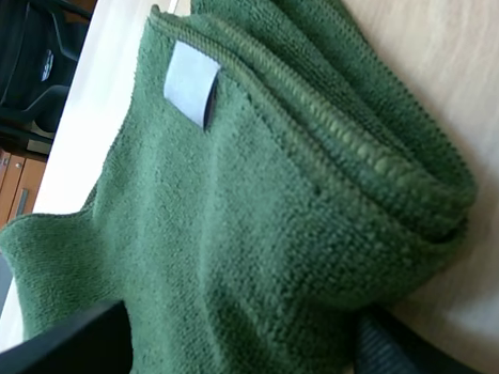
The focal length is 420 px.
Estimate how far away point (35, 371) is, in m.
0.075
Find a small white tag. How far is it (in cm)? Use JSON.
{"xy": [192, 69], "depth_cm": 15.3}
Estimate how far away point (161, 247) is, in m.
0.161
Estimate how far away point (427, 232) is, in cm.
9.9
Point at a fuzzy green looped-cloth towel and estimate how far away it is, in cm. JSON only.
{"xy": [245, 234], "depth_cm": 11.4}
